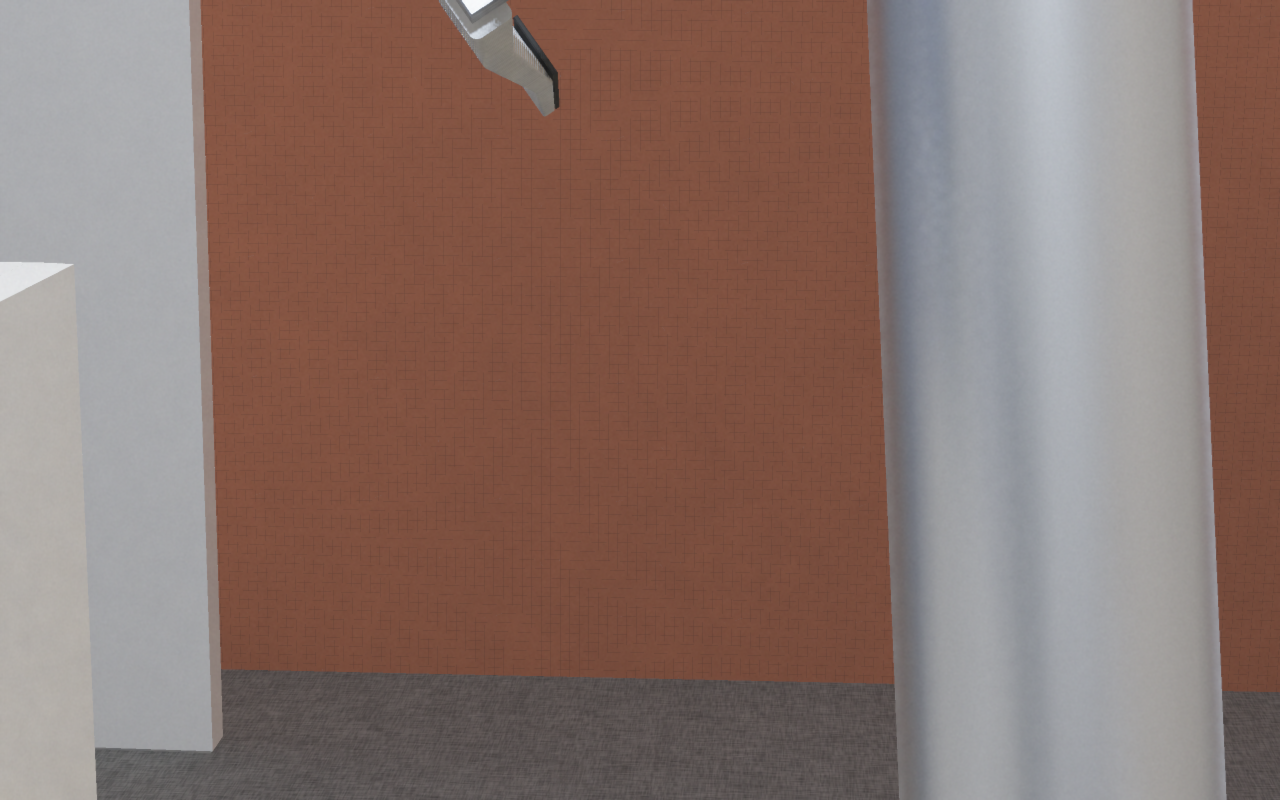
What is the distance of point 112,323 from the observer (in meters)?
2.79

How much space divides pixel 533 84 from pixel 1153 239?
0.32 meters

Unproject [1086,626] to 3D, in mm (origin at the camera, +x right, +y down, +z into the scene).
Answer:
(67, 34, 363)

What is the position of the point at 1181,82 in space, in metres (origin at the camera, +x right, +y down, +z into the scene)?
(0.084, -0.049, 0.376)

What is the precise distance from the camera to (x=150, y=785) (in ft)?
9.18

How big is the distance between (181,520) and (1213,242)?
4.301 ft

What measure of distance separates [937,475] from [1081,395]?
0.03 meters

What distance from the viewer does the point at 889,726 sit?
118.53 inches

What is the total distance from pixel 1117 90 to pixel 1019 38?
0.02 metres

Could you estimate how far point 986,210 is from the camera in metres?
0.37

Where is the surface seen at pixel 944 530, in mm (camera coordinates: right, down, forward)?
(47, 20, 372)

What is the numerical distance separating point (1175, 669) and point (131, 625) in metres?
2.60

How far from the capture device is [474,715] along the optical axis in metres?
3.04

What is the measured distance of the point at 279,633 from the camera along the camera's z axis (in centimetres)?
318.9

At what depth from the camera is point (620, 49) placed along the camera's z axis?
9.863 feet

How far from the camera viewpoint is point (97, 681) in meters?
2.89

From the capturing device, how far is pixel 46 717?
38.8cm

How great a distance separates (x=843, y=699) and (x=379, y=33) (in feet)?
3.37
